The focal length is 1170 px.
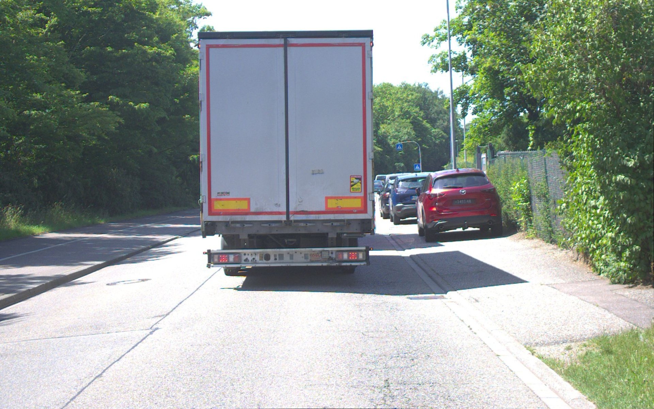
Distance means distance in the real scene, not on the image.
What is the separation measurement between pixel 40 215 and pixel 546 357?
107 feet

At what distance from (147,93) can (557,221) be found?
102 feet

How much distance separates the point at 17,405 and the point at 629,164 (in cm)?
877

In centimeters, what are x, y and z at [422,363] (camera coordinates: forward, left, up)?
(1009, -84, -140)

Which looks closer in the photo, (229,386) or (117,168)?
(229,386)

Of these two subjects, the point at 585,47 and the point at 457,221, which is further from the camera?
the point at 457,221

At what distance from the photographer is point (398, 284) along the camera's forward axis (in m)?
18.1

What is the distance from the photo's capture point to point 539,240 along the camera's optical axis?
24687 mm

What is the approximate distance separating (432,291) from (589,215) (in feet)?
8.68

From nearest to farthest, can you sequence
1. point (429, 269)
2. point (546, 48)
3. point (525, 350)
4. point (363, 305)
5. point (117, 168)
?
1. point (525, 350)
2. point (363, 305)
3. point (546, 48)
4. point (429, 269)
5. point (117, 168)

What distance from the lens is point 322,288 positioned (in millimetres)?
17290

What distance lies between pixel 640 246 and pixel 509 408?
278 inches

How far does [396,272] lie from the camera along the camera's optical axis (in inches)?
787

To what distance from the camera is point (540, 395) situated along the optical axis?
8597mm

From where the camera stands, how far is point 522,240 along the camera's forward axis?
84.7 feet

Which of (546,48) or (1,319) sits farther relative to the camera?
(546,48)

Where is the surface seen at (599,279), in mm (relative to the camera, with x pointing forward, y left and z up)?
(16426, -3865, -1101)

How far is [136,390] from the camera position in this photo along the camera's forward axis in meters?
8.77

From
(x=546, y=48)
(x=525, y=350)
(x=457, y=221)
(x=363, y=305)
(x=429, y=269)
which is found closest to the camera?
(x=525, y=350)

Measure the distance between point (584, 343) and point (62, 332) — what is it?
19.0 ft

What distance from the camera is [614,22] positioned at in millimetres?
14107

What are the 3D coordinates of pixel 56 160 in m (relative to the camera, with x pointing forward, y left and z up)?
(51.23, 11.78, 1.75)

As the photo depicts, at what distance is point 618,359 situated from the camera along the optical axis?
957cm
